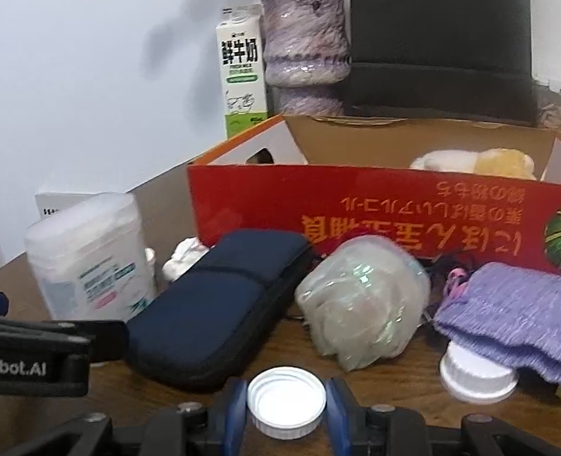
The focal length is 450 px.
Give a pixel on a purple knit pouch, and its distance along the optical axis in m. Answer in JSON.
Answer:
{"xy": [536, 322], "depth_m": 0.188}

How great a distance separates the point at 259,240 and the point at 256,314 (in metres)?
0.073

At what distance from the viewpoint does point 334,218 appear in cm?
30.6

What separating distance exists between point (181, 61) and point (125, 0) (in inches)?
8.31

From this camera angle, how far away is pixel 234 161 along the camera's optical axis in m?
0.399

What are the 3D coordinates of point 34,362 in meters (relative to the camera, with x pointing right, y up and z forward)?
(-0.077, -0.040, 0.119)

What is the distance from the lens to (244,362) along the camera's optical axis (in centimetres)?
22.7

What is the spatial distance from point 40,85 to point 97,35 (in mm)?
271

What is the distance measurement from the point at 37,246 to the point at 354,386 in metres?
0.178

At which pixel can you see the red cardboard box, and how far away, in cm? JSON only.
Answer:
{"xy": [411, 222], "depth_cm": 28.9}

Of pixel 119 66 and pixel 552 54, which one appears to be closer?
pixel 552 54

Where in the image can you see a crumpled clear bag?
(362, 306)

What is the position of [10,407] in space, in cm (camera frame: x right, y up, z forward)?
(-15.4, -9.6, 20.3)

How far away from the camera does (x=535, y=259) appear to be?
26.9 cm

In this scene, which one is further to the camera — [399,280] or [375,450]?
[399,280]

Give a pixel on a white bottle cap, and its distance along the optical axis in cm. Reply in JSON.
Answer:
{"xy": [286, 401], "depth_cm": 13.9}

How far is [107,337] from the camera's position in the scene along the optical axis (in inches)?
7.10

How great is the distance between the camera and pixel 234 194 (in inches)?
12.79

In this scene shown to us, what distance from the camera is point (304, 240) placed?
0.294 metres

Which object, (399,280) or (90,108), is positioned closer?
(399,280)

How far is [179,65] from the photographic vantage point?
853 millimetres
